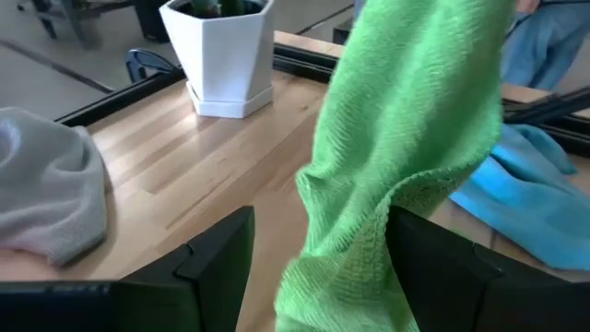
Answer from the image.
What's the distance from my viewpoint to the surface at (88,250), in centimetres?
I'd estimate 26.4 centimetres.

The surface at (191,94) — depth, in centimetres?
Approximately 44.7 centimetres.

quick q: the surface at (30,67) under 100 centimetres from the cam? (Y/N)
N

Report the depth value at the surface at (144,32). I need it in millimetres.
It's roughly 2625 millimetres from the lens.

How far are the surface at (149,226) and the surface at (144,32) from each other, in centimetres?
My estimate is 292.4 centimetres.

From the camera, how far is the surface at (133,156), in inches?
Roughly 14.3 inches.

